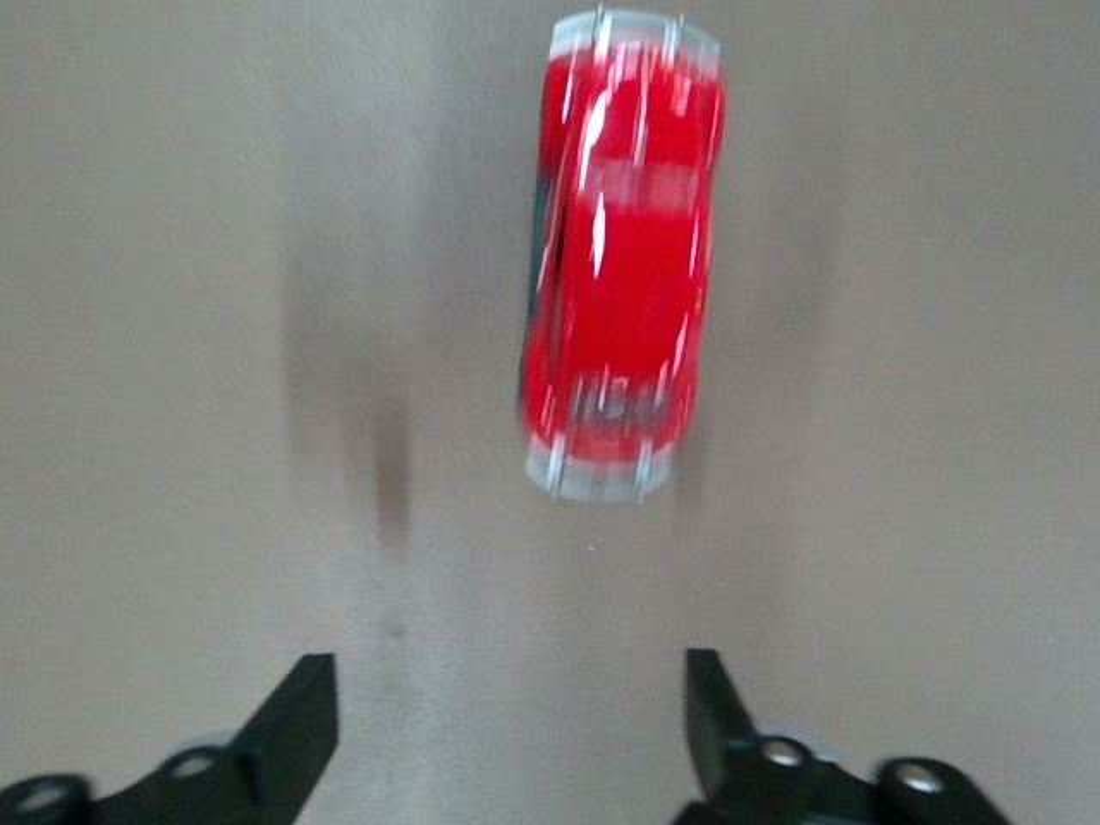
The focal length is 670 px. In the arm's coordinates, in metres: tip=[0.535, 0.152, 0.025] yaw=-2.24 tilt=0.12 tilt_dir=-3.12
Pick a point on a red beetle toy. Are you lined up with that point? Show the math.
Red beetle toy: at (636, 90)
Where the gripper would land: (511, 611)
Error right in the picture ~ 0.029 m
Error up in the picture ~ 0.133 m
Picture right, in the arm's axes = (cos(yaw), sin(yaw)) = (cos(-2.24), sin(-2.24)) = (-0.620, -0.784)
Picture up, in the arm's axes = (-sin(yaw), cos(yaw)) = (0.784, -0.620)
Move = error right * picture right + error up * picture up = 0.029 * (-0.620, -0.784) + 0.133 * (0.784, -0.620) = (0.086, -0.105) m
New position = tip + move = (0.535, 0.152) + (0.086, -0.105) = (0.621, 0.047) m
Distance to move = sqrt(0.086**2 + (-0.105)**2) = 0.136 m
Lined up (within 0.02 m)? 0.136 >= 0.02, so no
